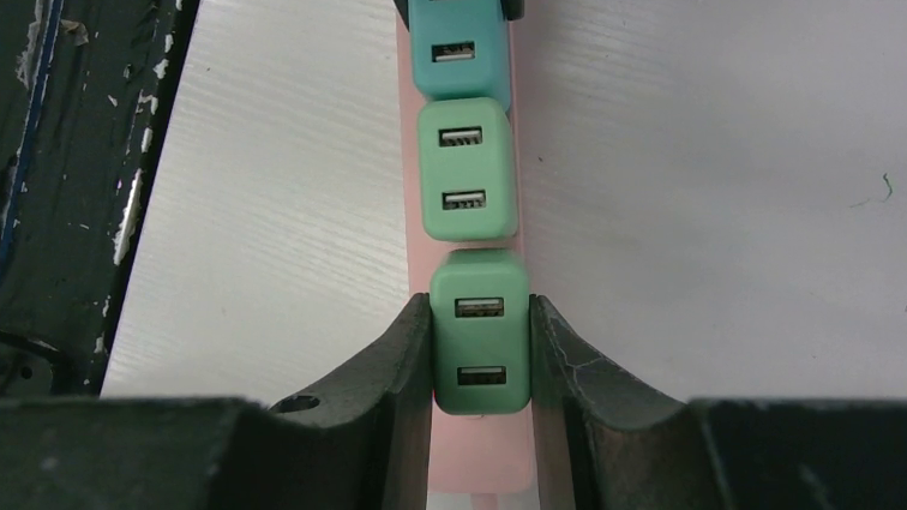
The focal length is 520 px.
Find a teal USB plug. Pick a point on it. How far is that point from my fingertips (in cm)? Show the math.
Where the fingertips would meet: at (482, 304), depth ≈ 15.0 cm
Teal USB plug: at (457, 18), depth ≈ 14.7 cm
Ahead = object depth - fingertip depth = 14.7 - 15.0 = -0.3 cm
Right of the fingertips ≈ -0.7 cm
Down from the fingertips ≈ -8.1 cm
Total distance = sqrt(ahead^2 + right^2 + down^2) = sqrt((-0.3)^2 + (-0.7)^2 + (-8.1)^2) = 8.1 cm
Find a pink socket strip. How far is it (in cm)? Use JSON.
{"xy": [481, 447], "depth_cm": 18.6}
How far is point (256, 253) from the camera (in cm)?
23.9
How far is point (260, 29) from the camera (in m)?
0.234
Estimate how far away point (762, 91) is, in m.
0.207
